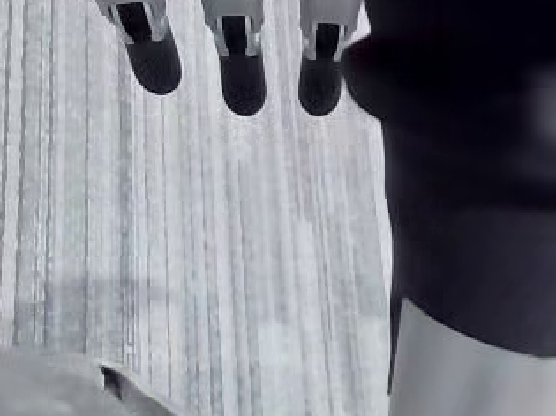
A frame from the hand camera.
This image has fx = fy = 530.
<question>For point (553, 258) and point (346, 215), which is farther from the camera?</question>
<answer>point (346, 215)</answer>
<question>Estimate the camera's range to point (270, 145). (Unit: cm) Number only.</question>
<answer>47.3</answer>
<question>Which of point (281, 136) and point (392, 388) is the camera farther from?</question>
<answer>point (281, 136)</answer>
